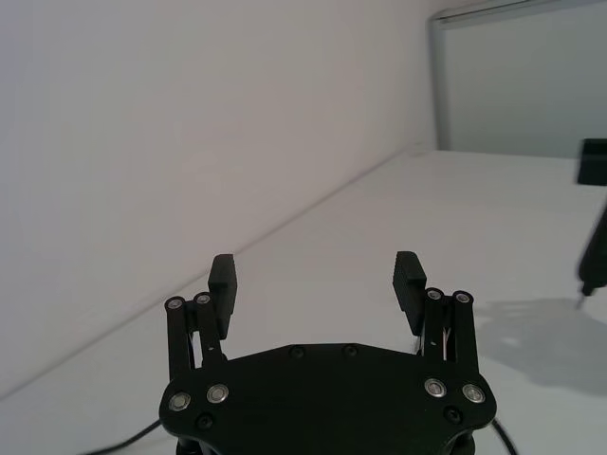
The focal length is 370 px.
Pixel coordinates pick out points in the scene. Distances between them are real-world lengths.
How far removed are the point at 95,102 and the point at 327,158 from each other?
0.42 m

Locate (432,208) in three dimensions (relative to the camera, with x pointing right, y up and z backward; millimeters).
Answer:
(197, 31, -561)

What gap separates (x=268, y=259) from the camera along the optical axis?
22.61 inches

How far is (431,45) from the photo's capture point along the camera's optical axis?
78.5 cm

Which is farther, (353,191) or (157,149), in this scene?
(353,191)

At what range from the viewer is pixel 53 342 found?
1.451 ft

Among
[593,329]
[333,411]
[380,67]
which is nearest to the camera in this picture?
[333,411]

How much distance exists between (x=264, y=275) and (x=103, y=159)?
0.25 meters

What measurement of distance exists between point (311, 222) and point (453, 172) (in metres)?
0.27

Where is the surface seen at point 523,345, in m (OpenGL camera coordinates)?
(0.183, -0.097, -0.307)

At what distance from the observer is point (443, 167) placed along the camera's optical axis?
0.69 metres

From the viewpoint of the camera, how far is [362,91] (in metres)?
0.76

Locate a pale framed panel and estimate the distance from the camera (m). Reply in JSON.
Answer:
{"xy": [522, 77], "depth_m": 0.691}

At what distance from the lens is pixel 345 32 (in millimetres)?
682

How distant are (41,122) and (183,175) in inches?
6.90

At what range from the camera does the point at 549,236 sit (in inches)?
16.62

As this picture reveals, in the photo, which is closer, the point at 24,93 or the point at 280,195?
the point at 24,93

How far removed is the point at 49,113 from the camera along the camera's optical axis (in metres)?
0.39
